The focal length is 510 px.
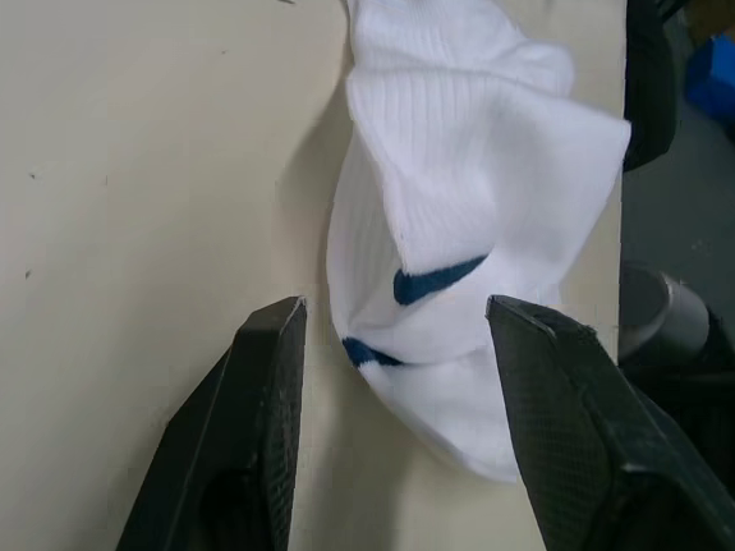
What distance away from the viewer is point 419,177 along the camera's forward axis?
0.361 ft

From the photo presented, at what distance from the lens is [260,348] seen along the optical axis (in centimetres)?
7.4

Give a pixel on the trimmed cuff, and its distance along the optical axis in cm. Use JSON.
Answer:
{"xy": [436, 281], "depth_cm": 10.0}

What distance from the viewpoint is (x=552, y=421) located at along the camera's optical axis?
71 mm

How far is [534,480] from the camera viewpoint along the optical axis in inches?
3.08

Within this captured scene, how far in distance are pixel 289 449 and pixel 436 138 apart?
0.242 ft

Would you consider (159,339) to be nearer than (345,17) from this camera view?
Yes

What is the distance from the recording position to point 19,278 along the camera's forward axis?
11.7 cm

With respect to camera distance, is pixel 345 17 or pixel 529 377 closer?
pixel 529 377

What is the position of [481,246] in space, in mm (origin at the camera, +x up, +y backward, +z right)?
(7, -113, 25)

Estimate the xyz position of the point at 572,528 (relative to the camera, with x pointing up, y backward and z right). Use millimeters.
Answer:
(-33, -67, 26)

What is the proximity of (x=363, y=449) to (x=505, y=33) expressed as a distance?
16.7 cm

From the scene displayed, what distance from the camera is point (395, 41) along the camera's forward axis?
19.0cm

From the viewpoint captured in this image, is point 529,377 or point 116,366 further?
point 116,366

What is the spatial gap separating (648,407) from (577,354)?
0.011 m

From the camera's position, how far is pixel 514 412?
3.45 inches

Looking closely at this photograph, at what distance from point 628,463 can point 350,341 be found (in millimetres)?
65

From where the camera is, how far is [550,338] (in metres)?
0.075
